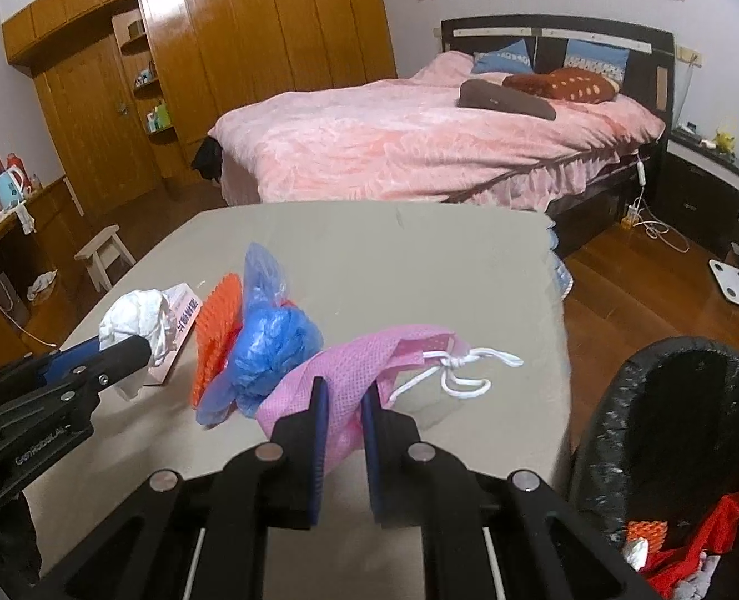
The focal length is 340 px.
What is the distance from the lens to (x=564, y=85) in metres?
1.10

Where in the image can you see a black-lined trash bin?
[676,441]

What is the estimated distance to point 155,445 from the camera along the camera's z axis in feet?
0.68

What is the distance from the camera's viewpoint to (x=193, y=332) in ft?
0.99

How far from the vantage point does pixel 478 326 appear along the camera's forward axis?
0.872 ft

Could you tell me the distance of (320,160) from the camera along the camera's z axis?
0.64 meters

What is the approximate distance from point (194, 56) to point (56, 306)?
2326 mm

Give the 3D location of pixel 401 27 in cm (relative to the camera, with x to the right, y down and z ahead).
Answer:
(37.3, -268.7, 255.9)

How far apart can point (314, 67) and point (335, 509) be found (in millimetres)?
3409

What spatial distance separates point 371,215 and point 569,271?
93.1 cm

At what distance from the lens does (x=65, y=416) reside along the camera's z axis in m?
0.08

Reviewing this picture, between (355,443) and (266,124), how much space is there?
3.322 feet

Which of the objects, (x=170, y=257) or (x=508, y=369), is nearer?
(x=508, y=369)

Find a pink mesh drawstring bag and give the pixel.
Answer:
(343, 374)

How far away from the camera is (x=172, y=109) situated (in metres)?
2.23

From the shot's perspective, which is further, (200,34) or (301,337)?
(200,34)

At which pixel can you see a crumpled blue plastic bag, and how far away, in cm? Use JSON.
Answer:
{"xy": [268, 355], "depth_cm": 19.4}

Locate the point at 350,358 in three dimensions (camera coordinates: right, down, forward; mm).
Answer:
(-7, 21, 124)

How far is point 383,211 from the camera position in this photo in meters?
0.43

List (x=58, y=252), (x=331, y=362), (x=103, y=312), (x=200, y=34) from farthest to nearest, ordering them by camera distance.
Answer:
(x=200, y=34)
(x=58, y=252)
(x=103, y=312)
(x=331, y=362)
